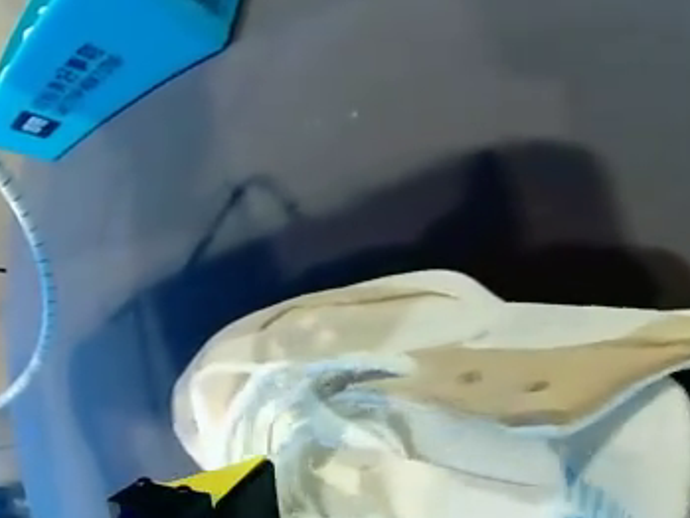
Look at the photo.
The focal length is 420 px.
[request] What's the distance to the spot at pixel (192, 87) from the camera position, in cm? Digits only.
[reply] 30.1
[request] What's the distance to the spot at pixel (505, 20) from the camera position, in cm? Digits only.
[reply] 18.4
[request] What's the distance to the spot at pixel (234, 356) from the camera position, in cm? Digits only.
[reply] 14.9
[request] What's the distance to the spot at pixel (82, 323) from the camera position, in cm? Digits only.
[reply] 35.4
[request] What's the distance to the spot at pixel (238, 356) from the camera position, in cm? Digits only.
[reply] 14.9
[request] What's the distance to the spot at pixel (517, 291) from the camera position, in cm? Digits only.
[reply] 16.6
